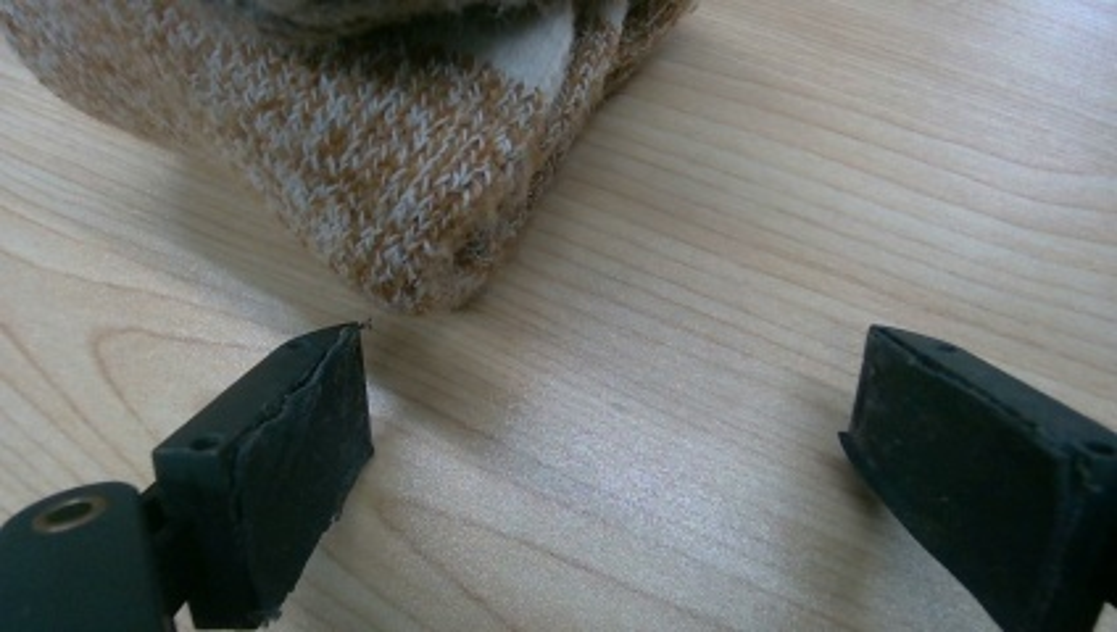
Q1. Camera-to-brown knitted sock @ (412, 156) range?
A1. roughly 7.6 cm

